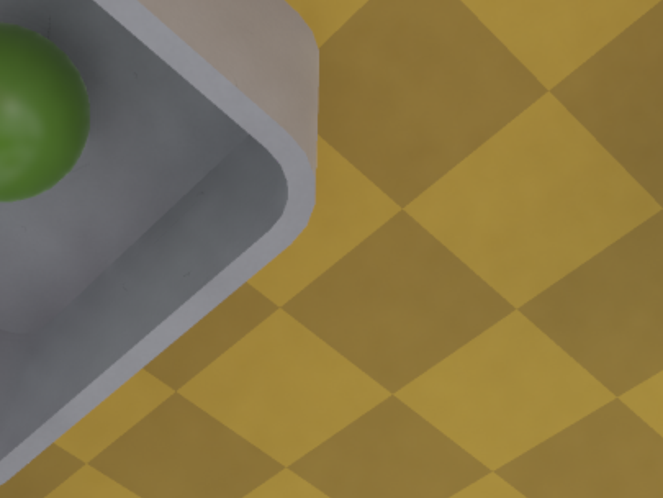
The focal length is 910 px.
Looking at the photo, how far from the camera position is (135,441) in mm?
227

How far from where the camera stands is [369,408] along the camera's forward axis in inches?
8.65

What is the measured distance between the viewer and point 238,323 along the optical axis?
20.5 cm

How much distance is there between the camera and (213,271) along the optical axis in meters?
0.14

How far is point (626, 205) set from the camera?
0.614 feet

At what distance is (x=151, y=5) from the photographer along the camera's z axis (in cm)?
11.7

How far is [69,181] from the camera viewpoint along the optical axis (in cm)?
18.0

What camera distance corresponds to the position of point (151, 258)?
0.17m
